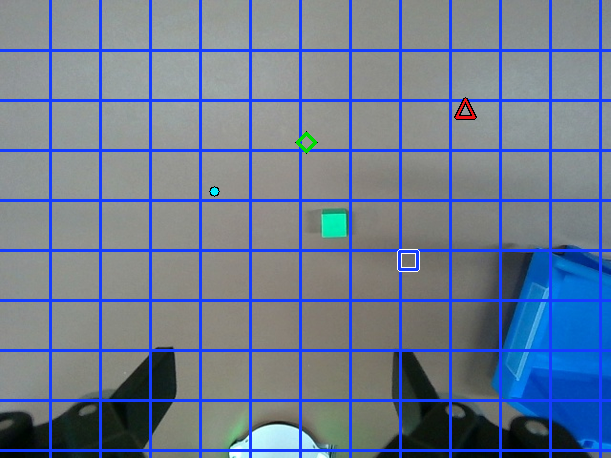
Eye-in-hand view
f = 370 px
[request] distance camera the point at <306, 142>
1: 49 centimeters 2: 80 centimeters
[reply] 1
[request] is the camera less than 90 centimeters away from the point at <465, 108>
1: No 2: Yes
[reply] 2
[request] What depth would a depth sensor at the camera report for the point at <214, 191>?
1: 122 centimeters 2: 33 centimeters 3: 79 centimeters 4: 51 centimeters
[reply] 4
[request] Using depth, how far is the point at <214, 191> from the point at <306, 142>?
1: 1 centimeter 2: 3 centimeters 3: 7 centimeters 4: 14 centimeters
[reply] 4
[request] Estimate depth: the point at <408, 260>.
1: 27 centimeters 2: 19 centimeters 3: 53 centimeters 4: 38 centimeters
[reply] 3
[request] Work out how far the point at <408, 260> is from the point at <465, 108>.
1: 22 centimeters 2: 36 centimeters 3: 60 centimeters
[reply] 1
